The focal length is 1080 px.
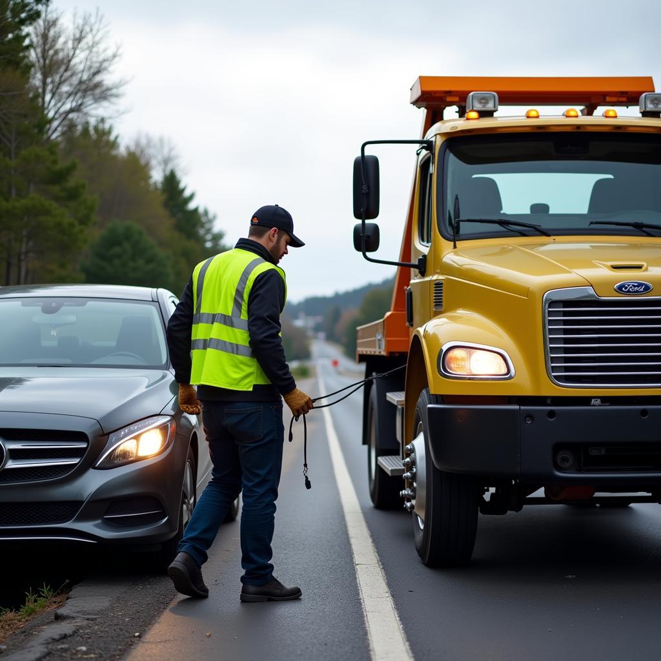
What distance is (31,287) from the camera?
8.16 metres

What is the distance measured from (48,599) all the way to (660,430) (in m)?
3.38

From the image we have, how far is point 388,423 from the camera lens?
9219 millimetres

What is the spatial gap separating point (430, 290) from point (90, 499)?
2.58 meters

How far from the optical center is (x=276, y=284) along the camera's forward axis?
5.81 m

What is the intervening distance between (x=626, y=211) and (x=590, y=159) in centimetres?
49

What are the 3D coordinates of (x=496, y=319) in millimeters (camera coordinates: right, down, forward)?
(934, -60, 6070)

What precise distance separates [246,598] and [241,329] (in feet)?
4.75

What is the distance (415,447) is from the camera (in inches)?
262

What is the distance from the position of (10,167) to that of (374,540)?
4121cm

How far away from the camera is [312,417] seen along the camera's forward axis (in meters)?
27.0

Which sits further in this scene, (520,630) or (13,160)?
(13,160)

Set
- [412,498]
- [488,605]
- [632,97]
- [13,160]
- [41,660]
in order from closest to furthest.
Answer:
1. [41,660]
2. [488,605]
3. [412,498]
4. [632,97]
5. [13,160]

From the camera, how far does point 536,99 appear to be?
29.2 feet

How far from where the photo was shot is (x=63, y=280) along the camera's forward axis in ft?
172

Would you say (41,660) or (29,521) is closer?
(41,660)

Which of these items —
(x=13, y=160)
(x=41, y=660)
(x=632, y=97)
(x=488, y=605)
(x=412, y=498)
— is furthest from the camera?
(x=13, y=160)

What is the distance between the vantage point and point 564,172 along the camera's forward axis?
7262mm

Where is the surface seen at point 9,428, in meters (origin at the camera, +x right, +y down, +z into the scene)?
(-1.74, 0.53, 5.87)

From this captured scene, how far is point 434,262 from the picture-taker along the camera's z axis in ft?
23.4

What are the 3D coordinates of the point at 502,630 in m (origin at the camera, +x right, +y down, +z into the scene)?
(0.80, 1.40, 5.05)

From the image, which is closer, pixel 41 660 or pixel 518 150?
pixel 41 660

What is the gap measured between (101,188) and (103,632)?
76.7 meters
